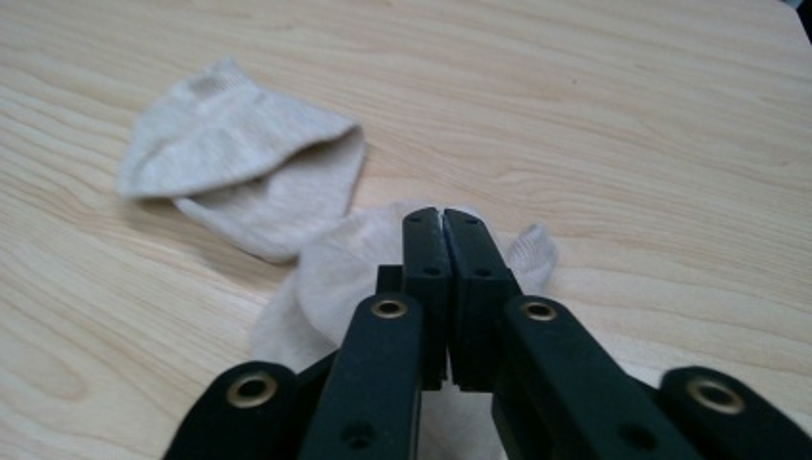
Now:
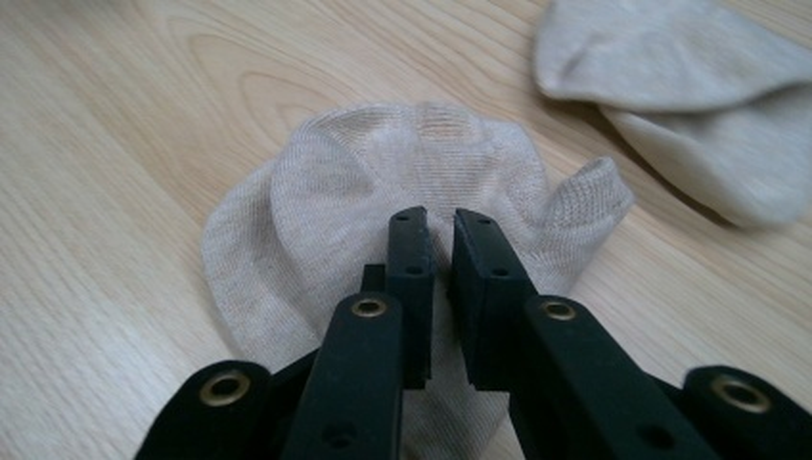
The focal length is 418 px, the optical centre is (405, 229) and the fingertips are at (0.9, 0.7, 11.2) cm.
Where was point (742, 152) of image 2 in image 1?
[283, 203]
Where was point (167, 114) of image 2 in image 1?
out of view
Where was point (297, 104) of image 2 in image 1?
out of view
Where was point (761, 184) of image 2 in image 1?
[285, 228]
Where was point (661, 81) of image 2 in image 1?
[205, 167]
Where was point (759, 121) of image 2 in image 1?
[303, 174]
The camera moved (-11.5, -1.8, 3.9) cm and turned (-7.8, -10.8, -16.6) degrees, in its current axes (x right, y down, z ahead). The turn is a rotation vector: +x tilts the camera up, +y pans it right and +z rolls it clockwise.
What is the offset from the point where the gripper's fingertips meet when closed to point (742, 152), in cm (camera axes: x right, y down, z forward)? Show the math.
Match in image 1: (283, 203)
Lens distortion: small
Corrected for the turn = (283, 203) rotated by (7.8, 10.8, 16.6) degrees = (383, 125)
Parallax in x = 383 - 742 = -359 px
Pixels from centre = 383 - 405 = -22 px
Depth = (focal length × move right - pixels from centre × move ahead) / parallax = (418 × (-11.5) - (-22) × 3.9) / (-359) = (-4807 - (-85.8)) / (-359) = -4721.2 / (-359) = 13.2 cm
Right of the camera = (x - centre x) × depth / focal length = (742 - 405) × 13.2 / 418 = 10.6 cm
Down from the camera = (y - centre y) × depth / focal length = (152 - 229) × 13.2 / 418 = -2.4 cm
Offset = (right, down, depth) - fingertips = (10.6, -2.4, 13.2) - (0.9, 0.7, 11.2) = (9.7, -3.1, 2.0) cm
If I closed now, would that point be between the fingertips? no
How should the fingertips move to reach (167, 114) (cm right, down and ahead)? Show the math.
Match in image 1: out of view, so can't triangulate
Estimated depth ≈ 13.6 cm
Right of the camera = (x - centre x) × depth / focal length = (167 - 405) × 13.6 / 418 = -7.7 cm
Down from the camera = (y - centre y) × depth / focal length = (114 - 229) × 13.6 / 418 = -3.7 cm
Offset = (right, down, depth) - fingertips = (-7.7, -3.7, 13.6) - (0.9, 0.7, 11.2) = (-8.6, -4.4, 2.4) cm
If I closed now, would that point be between the fingertips? no
